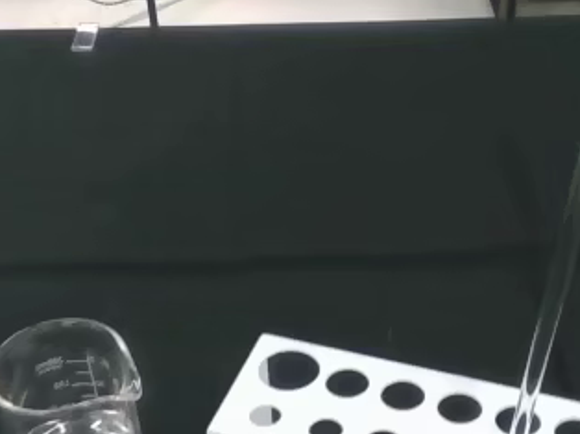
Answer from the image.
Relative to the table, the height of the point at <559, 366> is 0.000 metres.
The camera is 0.480 metres above the table.
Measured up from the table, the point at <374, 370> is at 0.089 metres.
